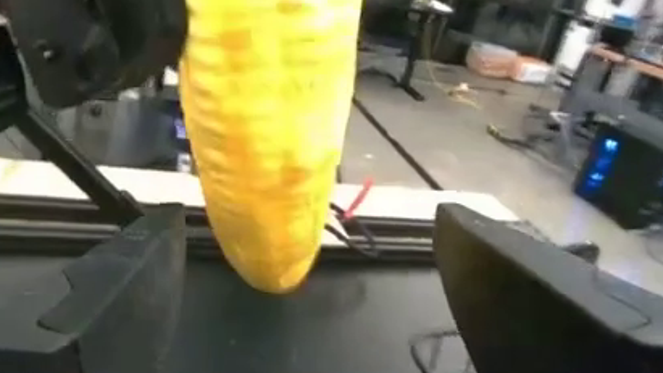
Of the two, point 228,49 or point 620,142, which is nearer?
point 228,49

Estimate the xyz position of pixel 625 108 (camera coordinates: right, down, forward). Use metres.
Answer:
(1.772, -0.480, 3.365)

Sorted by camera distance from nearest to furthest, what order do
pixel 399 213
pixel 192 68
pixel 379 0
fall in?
pixel 192 68 → pixel 379 0 → pixel 399 213

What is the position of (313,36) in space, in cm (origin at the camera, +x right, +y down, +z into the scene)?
(-0.3, -2.5, 8.5)

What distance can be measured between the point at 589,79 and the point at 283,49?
4.065m

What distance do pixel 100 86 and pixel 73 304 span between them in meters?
0.072

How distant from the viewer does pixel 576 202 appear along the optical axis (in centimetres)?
322.3

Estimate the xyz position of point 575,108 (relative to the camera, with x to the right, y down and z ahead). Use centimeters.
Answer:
(163.9, -53.5, 372.6)

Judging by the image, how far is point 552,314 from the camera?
75mm

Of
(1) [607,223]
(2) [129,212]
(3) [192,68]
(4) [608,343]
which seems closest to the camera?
(4) [608,343]

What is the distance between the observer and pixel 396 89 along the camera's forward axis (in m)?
4.566

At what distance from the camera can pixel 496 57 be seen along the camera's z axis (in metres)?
5.328

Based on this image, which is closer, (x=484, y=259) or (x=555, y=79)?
(x=484, y=259)

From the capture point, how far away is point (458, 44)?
527.7 centimetres

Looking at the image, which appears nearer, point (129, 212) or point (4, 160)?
point (129, 212)

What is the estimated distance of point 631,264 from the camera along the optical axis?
8.831 ft

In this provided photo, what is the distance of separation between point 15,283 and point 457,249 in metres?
0.453

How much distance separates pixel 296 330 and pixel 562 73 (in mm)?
5441

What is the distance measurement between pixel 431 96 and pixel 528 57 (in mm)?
1423

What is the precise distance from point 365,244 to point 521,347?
0.526 metres

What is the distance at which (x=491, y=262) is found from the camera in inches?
3.51

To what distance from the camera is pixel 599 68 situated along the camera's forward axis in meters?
3.657

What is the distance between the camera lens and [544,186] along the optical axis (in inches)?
131.44
